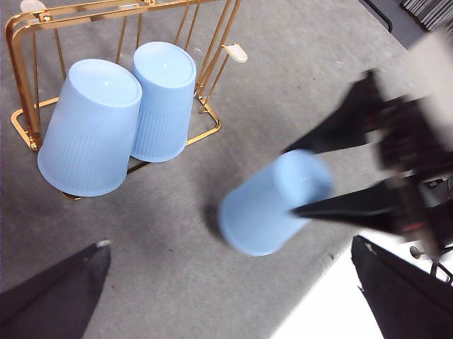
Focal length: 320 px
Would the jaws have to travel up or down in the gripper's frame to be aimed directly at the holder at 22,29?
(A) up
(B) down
(A)
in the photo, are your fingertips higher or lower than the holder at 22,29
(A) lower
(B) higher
(A)
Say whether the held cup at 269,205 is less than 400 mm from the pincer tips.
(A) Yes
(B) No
(A)
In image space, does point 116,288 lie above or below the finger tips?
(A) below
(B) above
(A)
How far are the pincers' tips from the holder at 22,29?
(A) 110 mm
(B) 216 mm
(B)
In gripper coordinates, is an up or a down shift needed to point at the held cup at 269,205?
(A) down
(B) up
(A)
